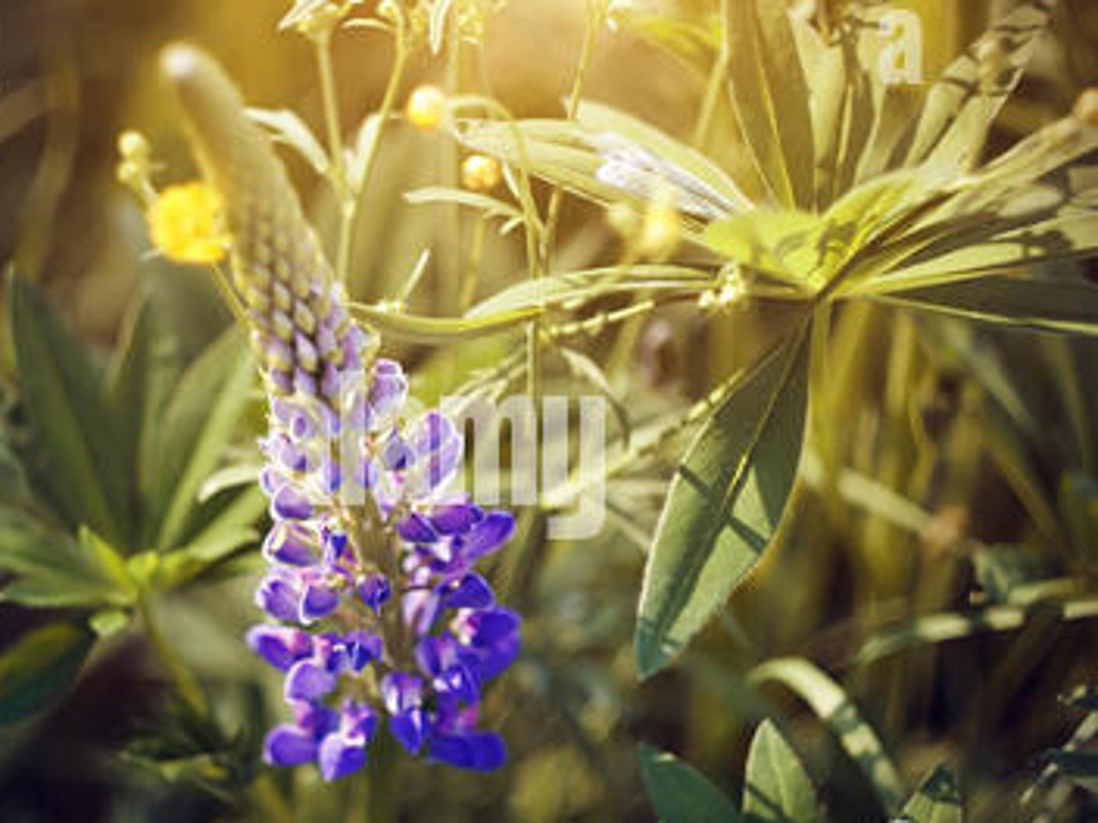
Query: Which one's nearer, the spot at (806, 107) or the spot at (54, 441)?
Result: the spot at (806, 107)
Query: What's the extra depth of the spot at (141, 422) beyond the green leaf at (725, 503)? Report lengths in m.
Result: 0.074 m
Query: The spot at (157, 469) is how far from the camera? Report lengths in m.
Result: 0.403 m
